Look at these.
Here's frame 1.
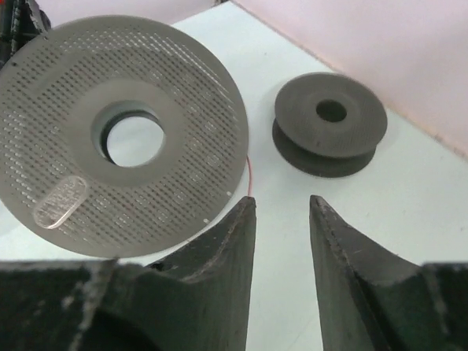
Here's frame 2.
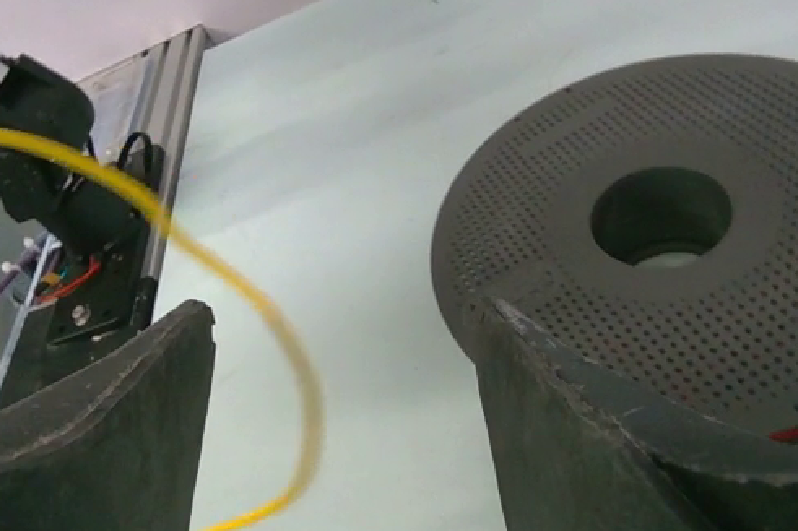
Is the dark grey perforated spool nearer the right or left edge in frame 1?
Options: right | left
left
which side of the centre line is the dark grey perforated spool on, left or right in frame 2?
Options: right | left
right
